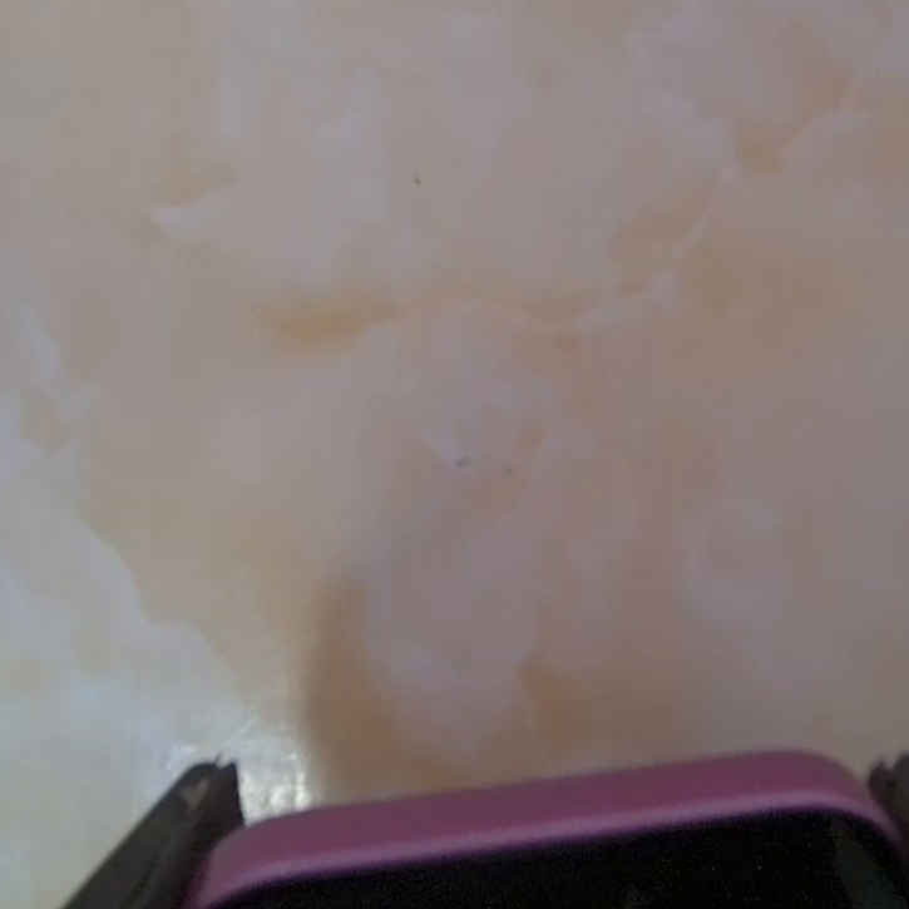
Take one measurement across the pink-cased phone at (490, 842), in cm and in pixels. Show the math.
Actual size ≈ 6.2 cm
Endpoints: (191, 889), (862, 786)
Size in pixels = √((862 − 191)² + (889 − 786)²) = 679 px
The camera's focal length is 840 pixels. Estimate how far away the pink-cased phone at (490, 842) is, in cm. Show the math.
Distance = focal length × actual size / size in pixels = 840 × 6.2 / 679 = 7.7 cm
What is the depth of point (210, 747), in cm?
11.4
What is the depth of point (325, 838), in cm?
7.5
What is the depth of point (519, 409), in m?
0.114
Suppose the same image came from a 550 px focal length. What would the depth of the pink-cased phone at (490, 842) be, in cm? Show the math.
Distance = focal length × actual size / size in pixels = 550 × 6.2 / 679 = 5.0 cm
